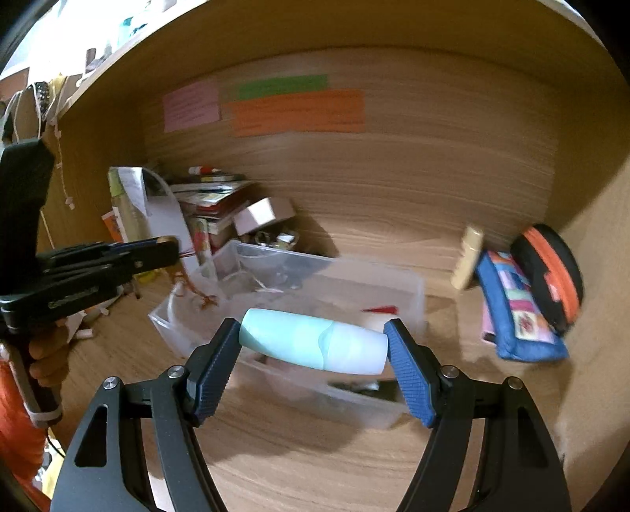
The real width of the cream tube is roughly 2.4 centimeters.
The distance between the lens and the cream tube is 10.6 centimeters.
